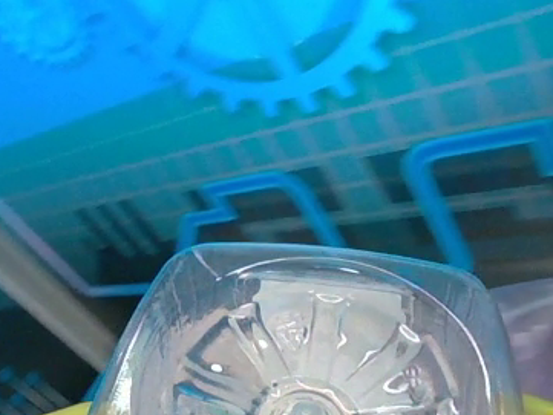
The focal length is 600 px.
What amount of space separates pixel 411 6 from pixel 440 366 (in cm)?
33.8

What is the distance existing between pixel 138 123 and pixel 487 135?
1.052ft

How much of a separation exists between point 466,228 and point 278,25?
0.223m

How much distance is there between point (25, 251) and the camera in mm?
884

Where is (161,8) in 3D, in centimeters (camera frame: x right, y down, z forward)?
(-8.8, -15.3, 46.4)

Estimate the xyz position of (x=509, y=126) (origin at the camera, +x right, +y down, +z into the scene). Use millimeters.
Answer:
(160, -56, 409)

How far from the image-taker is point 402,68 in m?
0.413

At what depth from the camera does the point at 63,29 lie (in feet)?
1.726

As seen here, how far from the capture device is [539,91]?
1.250 ft

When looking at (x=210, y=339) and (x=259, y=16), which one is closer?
(x=210, y=339)

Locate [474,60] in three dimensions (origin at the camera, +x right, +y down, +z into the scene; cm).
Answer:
(12.8, -9.6, 38.6)

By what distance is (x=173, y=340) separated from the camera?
0.086 metres

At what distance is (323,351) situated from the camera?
84 mm

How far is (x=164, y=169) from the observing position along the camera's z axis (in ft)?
1.992

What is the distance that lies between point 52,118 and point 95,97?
0.081 meters

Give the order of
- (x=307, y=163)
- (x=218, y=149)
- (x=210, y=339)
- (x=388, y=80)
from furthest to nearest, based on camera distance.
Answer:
1. (x=218, y=149)
2. (x=307, y=163)
3. (x=388, y=80)
4. (x=210, y=339)

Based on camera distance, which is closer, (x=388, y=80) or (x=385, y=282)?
(x=385, y=282)

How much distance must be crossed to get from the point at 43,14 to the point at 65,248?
0.390 metres

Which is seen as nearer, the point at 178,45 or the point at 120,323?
the point at 178,45

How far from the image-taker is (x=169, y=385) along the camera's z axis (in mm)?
82

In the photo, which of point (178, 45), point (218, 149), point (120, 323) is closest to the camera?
point (178, 45)

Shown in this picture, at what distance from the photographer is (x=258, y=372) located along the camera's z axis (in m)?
0.083
